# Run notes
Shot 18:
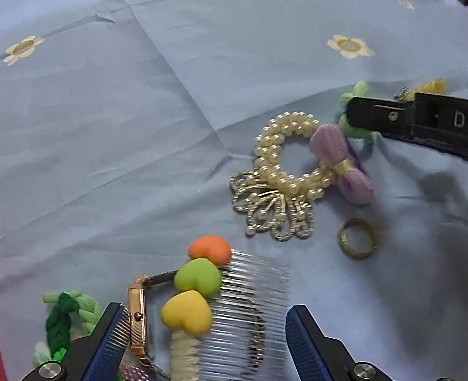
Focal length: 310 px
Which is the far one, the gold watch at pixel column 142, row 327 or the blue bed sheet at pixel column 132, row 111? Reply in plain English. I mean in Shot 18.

Between the gold watch at pixel column 142, row 327 and the blue bed sheet at pixel column 132, row 111, the one lying at greater depth is the blue bed sheet.

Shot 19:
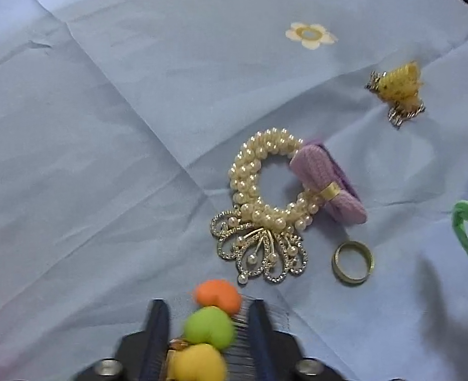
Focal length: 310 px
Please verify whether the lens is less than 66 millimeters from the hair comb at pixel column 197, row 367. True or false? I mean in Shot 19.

false

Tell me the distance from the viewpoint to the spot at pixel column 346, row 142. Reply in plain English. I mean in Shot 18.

From where the picture was taken, the spot at pixel column 346, row 142 is about 170 millimeters away.

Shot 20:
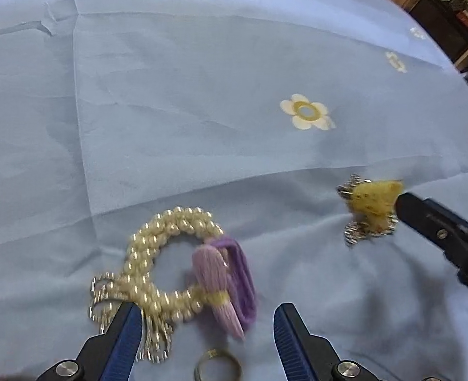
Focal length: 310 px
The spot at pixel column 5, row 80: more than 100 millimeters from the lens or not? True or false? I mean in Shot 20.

true

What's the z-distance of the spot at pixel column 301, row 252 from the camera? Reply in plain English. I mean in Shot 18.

The camera depth at the spot at pixel column 301, row 252 is 157 millimeters.

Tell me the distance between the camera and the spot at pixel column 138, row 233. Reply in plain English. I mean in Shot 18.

From the look of it, the spot at pixel column 138, row 233 is 153 millimeters from the camera.

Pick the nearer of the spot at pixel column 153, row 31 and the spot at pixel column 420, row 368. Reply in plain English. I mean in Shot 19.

Of the two, the spot at pixel column 153, row 31 and the spot at pixel column 420, row 368, the one nearest the camera is the spot at pixel column 420, row 368.

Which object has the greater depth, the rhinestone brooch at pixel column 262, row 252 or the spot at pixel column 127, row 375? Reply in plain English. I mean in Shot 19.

Of the pair the rhinestone brooch at pixel column 262, row 252 and the spot at pixel column 127, row 375, the one farther out is the rhinestone brooch at pixel column 262, row 252.

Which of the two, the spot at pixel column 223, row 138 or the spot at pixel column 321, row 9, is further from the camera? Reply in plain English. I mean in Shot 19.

Depth comparison of the spot at pixel column 223, row 138 and the spot at pixel column 321, row 9: the farther is the spot at pixel column 321, row 9.

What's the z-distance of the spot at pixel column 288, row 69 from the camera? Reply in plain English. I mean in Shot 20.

Seen from the camera, the spot at pixel column 288, row 69 lies at a depth of 290 millimeters.

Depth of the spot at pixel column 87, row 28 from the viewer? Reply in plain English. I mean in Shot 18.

In camera coordinates, the spot at pixel column 87, row 28 has a depth of 258 millimeters.

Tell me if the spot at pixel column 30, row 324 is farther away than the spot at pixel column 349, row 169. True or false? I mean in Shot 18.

false

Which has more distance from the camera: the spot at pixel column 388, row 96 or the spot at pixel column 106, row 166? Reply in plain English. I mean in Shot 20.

For the spot at pixel column 106, row 166 versus the spot at pixel column 388, row 96, the deeper object is the spot at pixel column 388, row 96.

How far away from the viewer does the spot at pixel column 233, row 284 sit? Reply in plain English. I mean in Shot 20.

The image puts the spot at pixel column 233, row 284 at a depth of 143 millimeters.

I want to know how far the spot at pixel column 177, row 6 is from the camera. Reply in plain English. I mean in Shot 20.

The camera depth at the spot at pixel column 177, row 6 is 291 millimeters.

